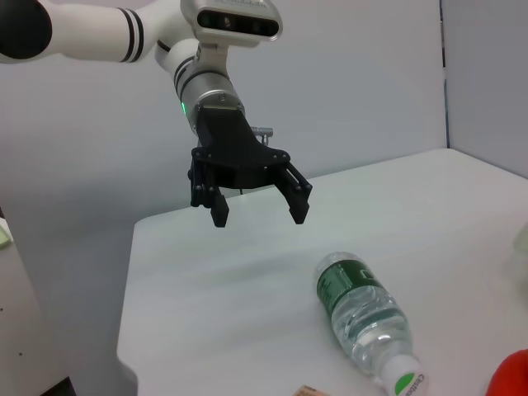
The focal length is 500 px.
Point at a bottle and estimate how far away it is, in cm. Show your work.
Pixel: (363, 318)
Opposite edges: (342, 347), (400, 310)
Span in the image = √((400 − 342)² + (347 − 310)²) = 69 px
Physical span ≈ 5.9 cm
Distance = focal length × physical span / span in the image = 500 × 5.9 / 69 = 42.8 cm
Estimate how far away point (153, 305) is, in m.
0.596
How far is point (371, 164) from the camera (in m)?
0.942
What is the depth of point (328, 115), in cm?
89.7
